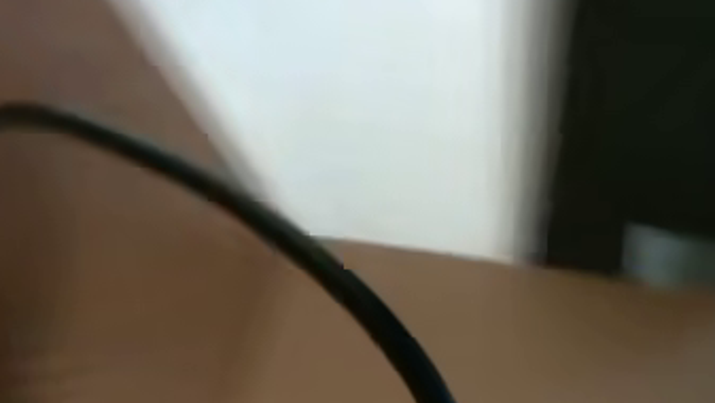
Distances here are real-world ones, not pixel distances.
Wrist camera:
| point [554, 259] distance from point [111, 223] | 63.3 centimetres. |
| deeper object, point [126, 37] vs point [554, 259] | Point [554, 259]. |
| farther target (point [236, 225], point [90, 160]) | Point [236, 225]. |
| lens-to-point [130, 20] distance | 71.0 centimetres. |
